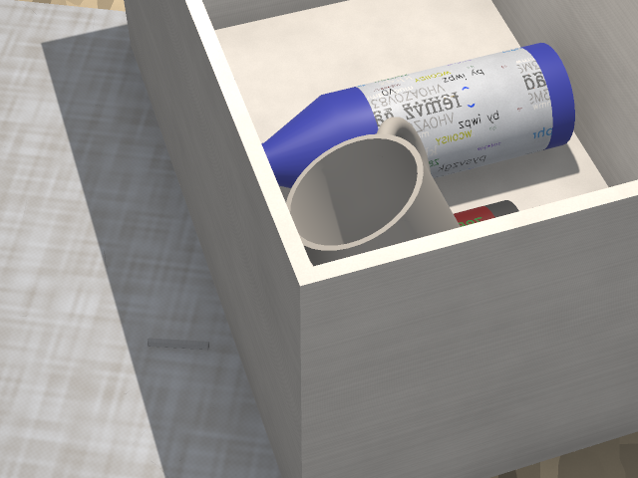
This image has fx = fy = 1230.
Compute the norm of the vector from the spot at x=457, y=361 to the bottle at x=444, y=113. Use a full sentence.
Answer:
A straight line from the spot at x=457, y=361 to the bottle at x=444, y=113 would be 22.5 cm long.
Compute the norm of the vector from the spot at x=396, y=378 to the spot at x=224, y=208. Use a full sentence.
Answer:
A straight line from the spot at x=396, y=378 to the spot at x=224, y=208 would be 12.7 cm long.
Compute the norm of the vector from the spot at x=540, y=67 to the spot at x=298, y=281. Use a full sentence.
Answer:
A straight line from the spot at x=540, y=67 to the spot at x=298, y=281 would be 33.9 cm long.
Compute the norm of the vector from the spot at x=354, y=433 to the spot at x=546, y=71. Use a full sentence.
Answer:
A straight line from the spot at x=354, y=433 to the spot at x=546, y=71 would be 28.7 cm long.
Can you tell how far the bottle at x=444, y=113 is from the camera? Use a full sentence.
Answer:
The photo places the bottle at x=444, y=113 at a depth of 72.0 cm.
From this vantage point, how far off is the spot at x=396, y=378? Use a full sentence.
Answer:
In camera coordinates, the spot at x=396, y=378 has a depth of 52.9 cm.
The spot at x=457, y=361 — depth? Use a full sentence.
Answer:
The spot at x=457, y=361 is at a depth of 53.6 cm.
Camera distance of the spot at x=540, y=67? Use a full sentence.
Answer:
From where the picture was taken, the spot at x=540, y=67 is about 73.7 cm away.
